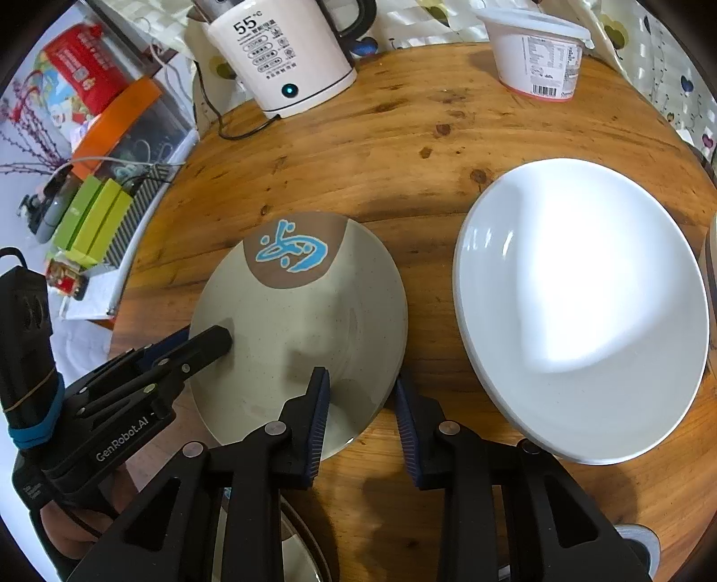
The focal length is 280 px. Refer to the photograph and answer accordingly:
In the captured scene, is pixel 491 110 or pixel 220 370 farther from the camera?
pixel 491 110

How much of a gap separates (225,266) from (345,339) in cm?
10.6

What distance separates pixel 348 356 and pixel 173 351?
0.099 meters

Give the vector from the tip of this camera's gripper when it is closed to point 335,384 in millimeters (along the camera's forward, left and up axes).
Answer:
(0, 12, -2)

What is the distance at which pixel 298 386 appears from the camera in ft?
0.454

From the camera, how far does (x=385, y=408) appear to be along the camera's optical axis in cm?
13.1

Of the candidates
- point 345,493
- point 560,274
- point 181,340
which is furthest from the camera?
point 181,340

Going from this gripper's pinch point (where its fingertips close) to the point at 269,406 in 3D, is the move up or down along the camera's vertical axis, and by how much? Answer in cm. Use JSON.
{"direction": "down", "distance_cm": 1.9}

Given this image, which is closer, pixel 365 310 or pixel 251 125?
pixel 365 310

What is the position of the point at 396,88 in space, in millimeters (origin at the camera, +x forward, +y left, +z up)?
(238, -43, 243)

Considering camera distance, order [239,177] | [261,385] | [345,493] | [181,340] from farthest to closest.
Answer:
[239,177]
[181,340]
[261,385]
[345,493]

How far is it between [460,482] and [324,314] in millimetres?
110

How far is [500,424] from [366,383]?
6.7 centimetres

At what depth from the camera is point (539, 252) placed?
86mm

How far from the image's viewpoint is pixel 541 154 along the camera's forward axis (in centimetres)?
14.9

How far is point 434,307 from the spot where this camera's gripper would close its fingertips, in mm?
53

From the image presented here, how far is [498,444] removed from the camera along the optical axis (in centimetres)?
7.1

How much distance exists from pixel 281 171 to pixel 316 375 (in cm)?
20.7

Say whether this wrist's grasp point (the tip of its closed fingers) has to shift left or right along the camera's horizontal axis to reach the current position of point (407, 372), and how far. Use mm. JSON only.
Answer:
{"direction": "right", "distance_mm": 20}

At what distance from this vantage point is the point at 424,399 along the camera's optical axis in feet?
0.312

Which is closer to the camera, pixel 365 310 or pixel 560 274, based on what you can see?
pixel 560 274

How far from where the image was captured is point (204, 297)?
0.570 feet

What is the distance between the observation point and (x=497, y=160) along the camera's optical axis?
0.159m

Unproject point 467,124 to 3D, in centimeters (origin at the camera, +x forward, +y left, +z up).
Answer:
(18.2, -9.2, 15.1)

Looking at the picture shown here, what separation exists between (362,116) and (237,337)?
235mm

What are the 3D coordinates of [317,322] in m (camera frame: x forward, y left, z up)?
(0.148, 0.022, -0.010)

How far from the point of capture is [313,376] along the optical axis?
11.1cm
